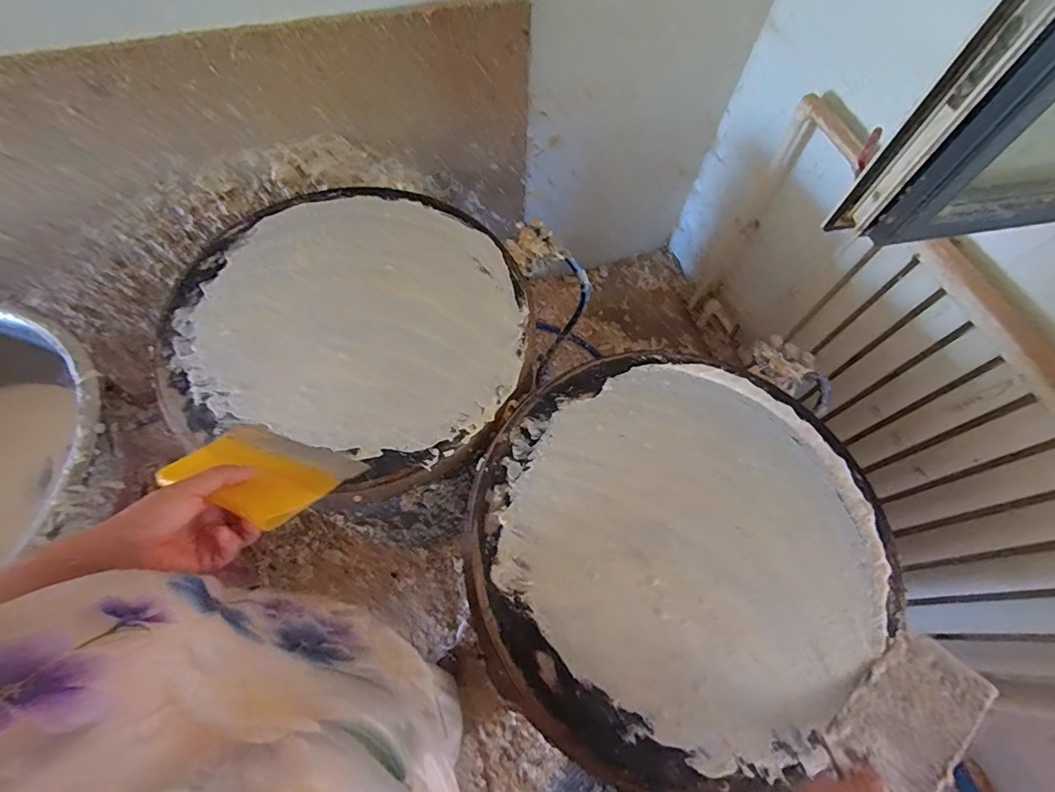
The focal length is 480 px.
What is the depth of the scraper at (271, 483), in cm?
46.0
